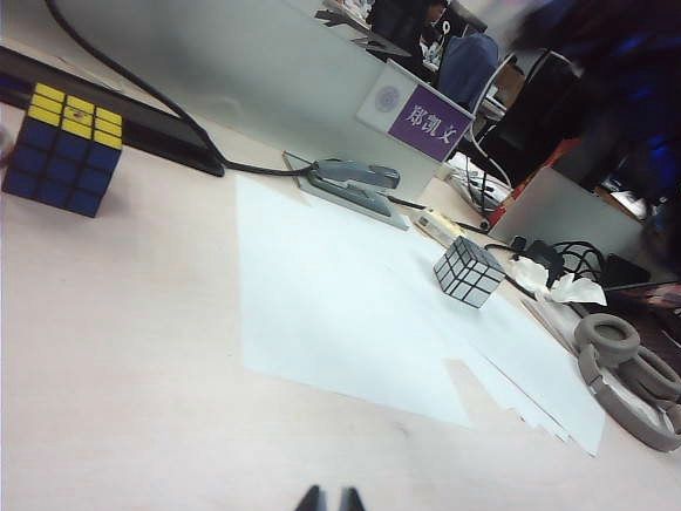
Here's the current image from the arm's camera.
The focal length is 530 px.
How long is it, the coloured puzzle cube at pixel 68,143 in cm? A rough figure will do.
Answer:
8 cm
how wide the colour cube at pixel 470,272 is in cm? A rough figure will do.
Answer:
8 cm
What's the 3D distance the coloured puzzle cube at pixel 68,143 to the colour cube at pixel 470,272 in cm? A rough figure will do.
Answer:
44 cm
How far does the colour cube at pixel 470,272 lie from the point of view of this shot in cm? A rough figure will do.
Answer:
65 cm
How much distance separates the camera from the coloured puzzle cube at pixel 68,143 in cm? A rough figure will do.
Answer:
35 cm
